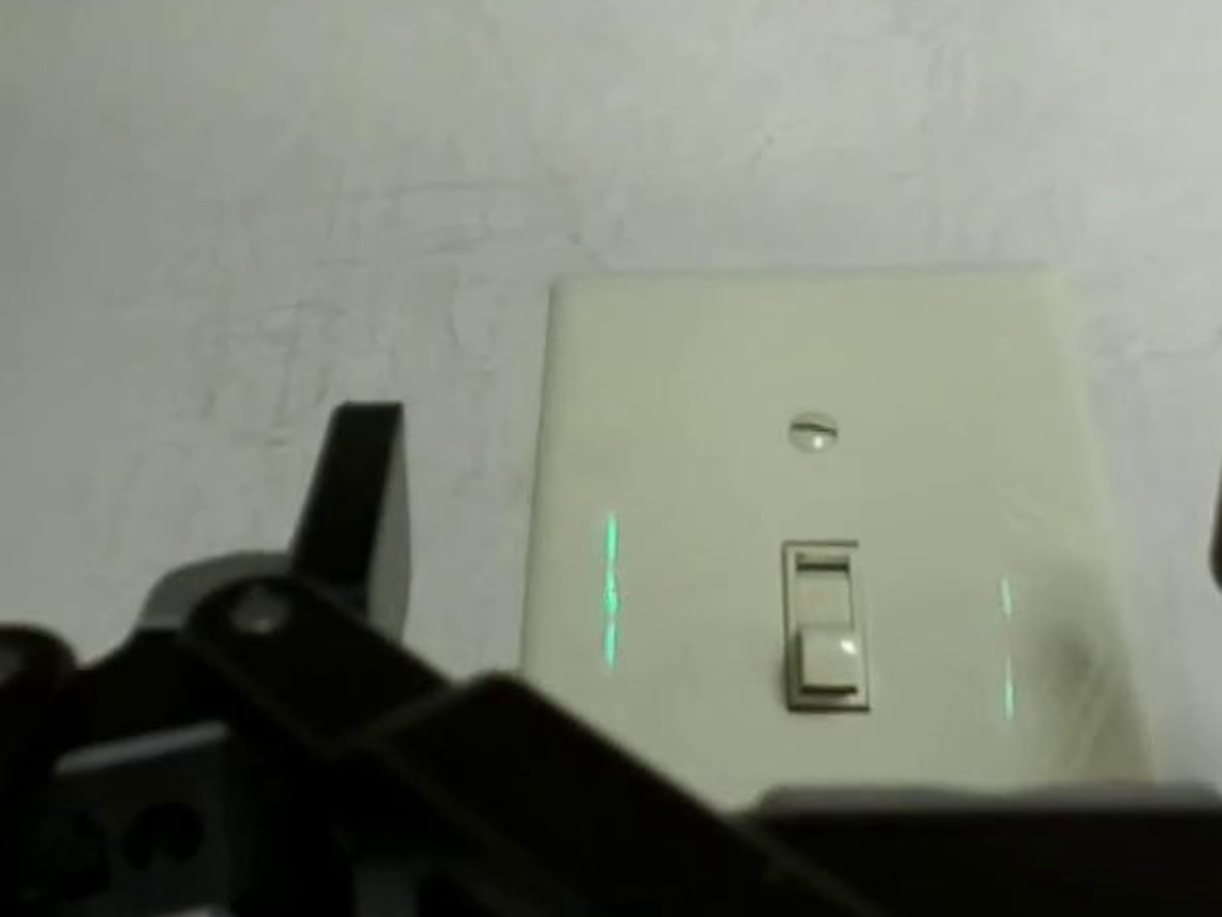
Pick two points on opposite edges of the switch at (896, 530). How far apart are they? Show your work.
Actual size ≈ 7.8 cm
Endpoints: (530, 548), (1104, 520)
Size in pixels = √((1104 - 530)² + (548 - 520)²) = 575 px
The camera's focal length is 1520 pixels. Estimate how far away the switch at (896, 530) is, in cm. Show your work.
Depth = focal length · actual size / size in pixels = 1520 · 7.8 / 575 = 20.6 cm
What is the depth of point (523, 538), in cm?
21.8
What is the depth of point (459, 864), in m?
0.086
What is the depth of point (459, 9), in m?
0.291
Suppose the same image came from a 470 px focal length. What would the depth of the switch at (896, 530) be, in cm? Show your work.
Depth = focal length · actual size / size in pixels = 470 · 7.8 / 575 = 6.4 cm
